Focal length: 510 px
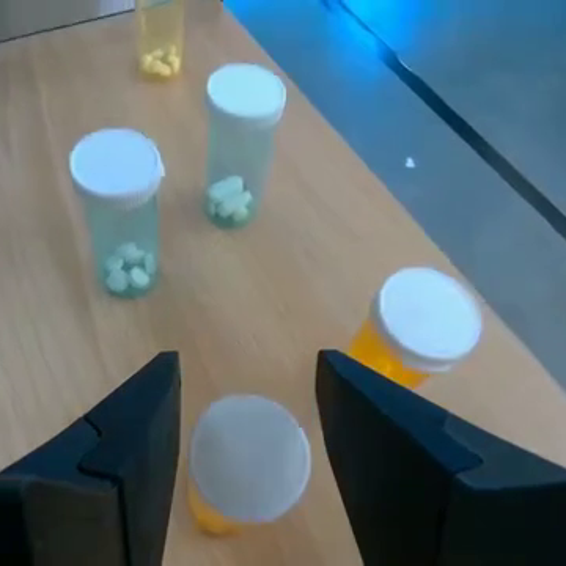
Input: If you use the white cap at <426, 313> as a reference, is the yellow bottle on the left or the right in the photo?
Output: Left.
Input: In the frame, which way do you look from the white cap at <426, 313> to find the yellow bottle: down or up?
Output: Up.
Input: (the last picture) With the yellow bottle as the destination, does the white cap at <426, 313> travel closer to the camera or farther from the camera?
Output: Farther.
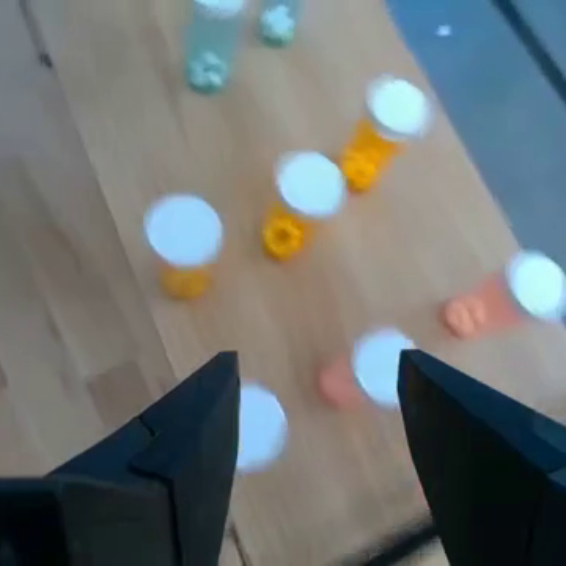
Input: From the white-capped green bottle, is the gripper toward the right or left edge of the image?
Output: Right.
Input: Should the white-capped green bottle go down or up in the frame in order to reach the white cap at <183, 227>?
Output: Down.
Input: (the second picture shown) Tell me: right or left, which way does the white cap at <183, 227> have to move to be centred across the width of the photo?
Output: Right.
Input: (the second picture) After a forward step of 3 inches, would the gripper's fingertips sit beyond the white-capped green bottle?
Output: No.
